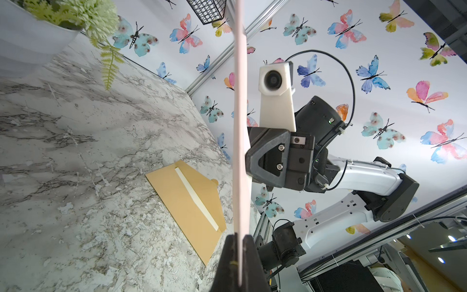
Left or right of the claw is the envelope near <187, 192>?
Left

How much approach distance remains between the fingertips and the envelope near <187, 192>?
269 mm

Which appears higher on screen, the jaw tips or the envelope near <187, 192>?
The envelope near <187, 192>

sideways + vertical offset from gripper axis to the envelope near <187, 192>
125 mm left, 197 mm down

